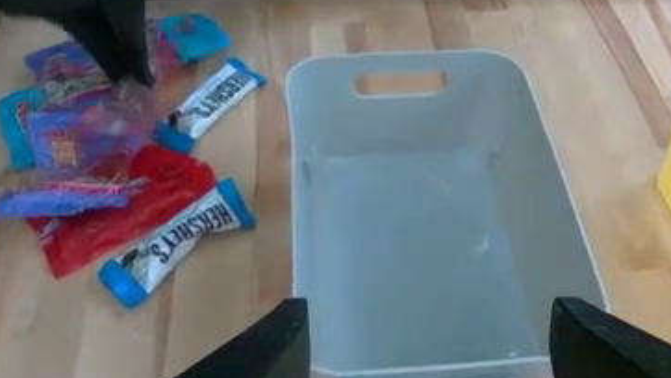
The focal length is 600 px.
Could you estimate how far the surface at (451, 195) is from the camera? 15.2 inches.
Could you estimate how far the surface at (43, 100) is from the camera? 17.2 inches.
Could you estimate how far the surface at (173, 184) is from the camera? 15.4 inches.
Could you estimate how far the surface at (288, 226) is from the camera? 14.8 inches.
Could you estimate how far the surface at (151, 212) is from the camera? 14.8 inches.
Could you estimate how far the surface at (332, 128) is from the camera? 15.2 inches.
